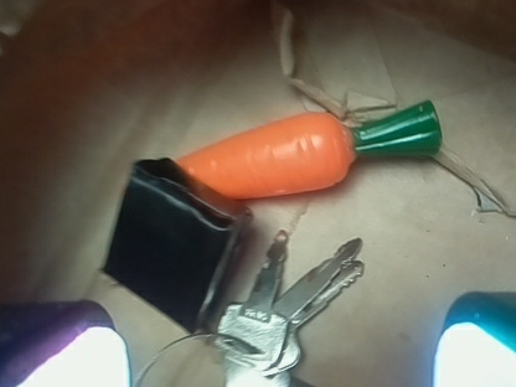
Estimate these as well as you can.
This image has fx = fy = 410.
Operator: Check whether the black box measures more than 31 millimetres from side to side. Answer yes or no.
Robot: Yes.
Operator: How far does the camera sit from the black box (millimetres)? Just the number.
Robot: 144
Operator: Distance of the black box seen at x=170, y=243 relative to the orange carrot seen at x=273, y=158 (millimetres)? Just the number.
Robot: 48
